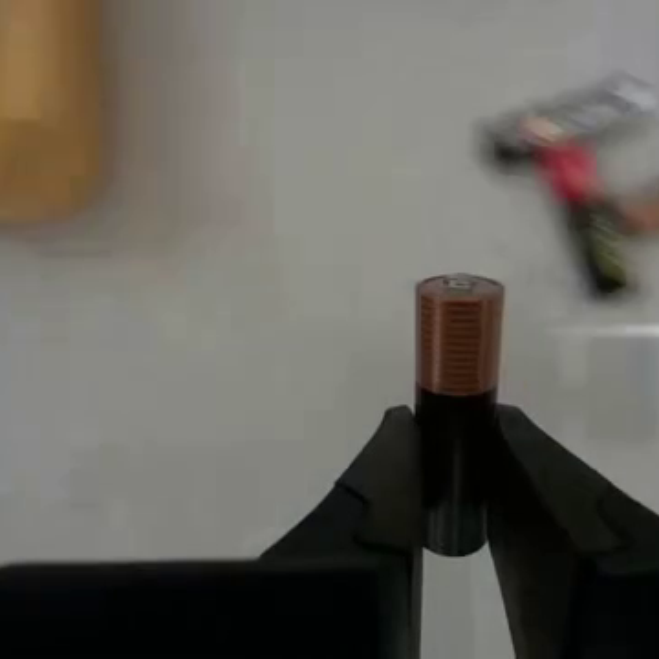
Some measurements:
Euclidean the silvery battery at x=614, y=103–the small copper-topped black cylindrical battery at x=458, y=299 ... 5 inches.
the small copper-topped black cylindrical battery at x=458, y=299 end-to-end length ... 2 inches.
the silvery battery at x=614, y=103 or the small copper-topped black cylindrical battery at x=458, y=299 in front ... The small copper-topped black cylindrical battery.
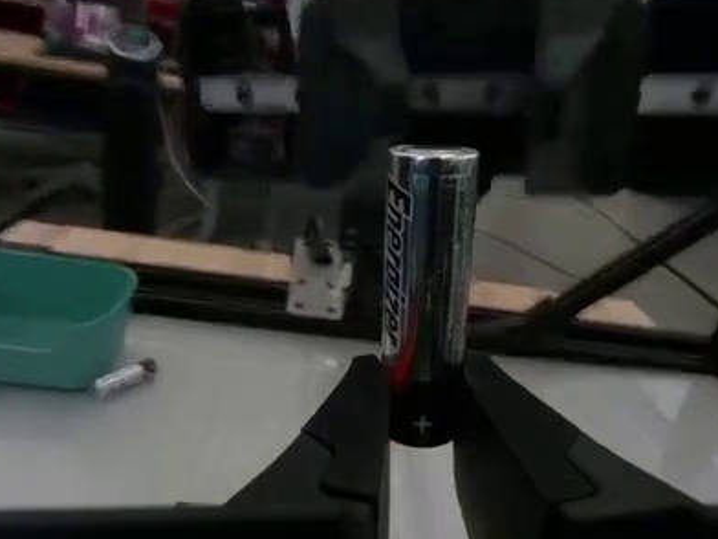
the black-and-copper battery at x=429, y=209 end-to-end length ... 2 inches.
